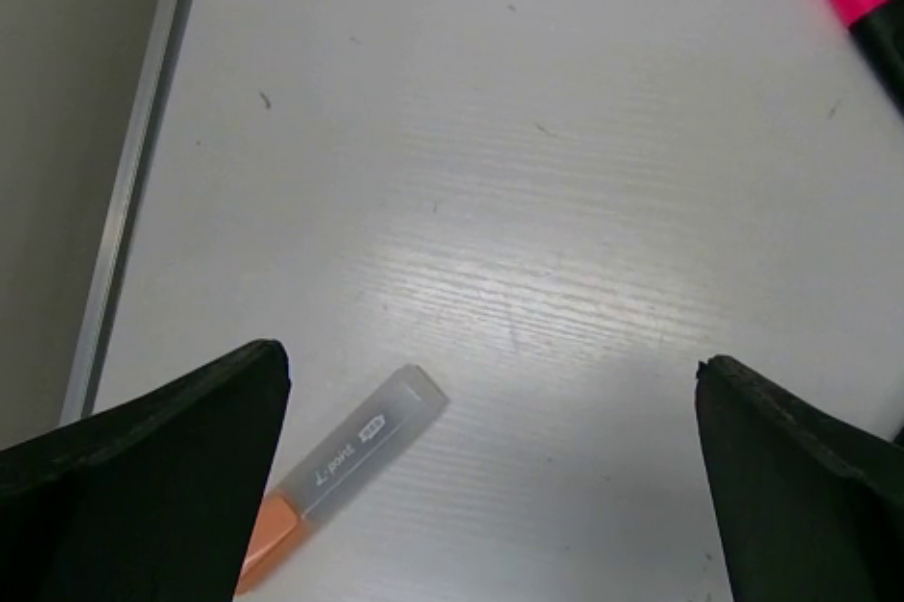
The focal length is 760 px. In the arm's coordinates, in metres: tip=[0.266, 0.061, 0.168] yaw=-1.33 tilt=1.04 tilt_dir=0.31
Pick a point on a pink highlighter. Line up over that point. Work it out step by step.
Pink highlighter: pixel (895, 33)
Where the gripper would land: (554, 383)
Error right in the image ≈ 0.134 m
Error up in the image ≈ 0.133 m
Image right, in the arm's axes = (cos(yaw), sin(yaw)) = (cos(-1.33), sin(-1.33)) = (0.238, -0.971)
Image up, in the arm's axes = (-sin(yaw), cos(yaw)) = (0.971, 0.238)
Move = error right × image right + error up × image up = 0.134 × (0.238, -0.971) + 0.133 × (0.971, 0.238) = (0.161, -0.098) m
Goal = tip + move = (0.266, 0.061) + (0.161, -0.098) = (0.427, -0.037) m
Distance to move = √(0.161² + (-0.098)²) = 0.188 m
Lined up already (within 0.02 m)? 0.188 ≥ 0.02, so no
